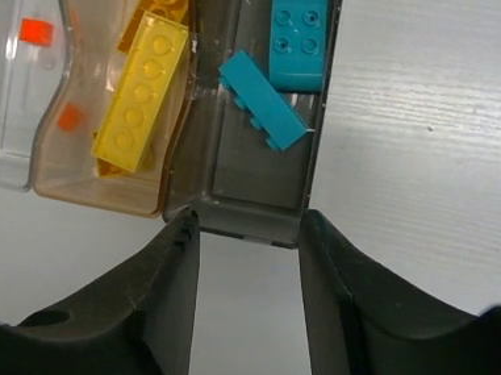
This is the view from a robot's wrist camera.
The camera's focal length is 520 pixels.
Need the left-right offset of the orange-yellow brick at pixel (124, 136) wrt the fingertips. Give it in centimeters. Answer: 7.8 cm to the left.
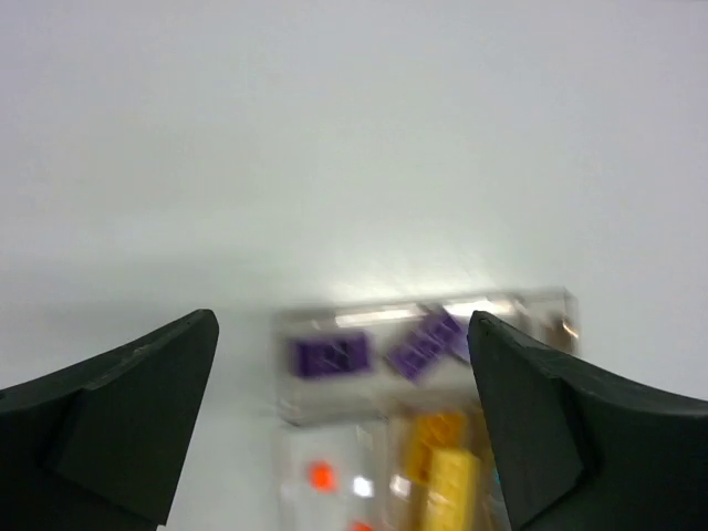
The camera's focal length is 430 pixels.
Need the left-right offset of the orange-yellow brick at pixel (456, 467) wrt the fingertips. Give it in centimeters. Answer: 8.5 cm to the right.
